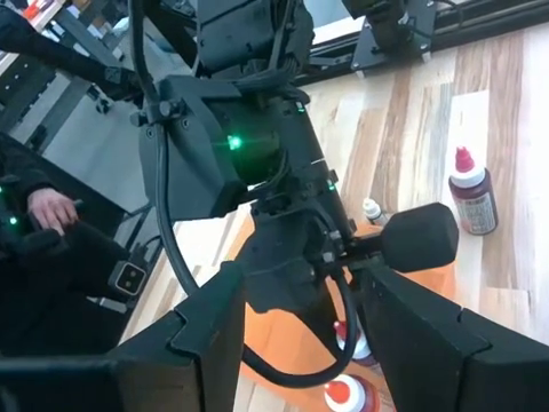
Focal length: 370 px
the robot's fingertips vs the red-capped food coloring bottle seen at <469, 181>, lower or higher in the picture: Lower
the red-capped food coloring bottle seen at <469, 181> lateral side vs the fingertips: Right
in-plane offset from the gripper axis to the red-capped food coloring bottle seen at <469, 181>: 16.6 centimetres to the right, then 3.6 centimetres down
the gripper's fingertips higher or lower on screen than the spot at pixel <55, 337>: Higher
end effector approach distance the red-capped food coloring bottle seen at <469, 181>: 21.4 centimetres
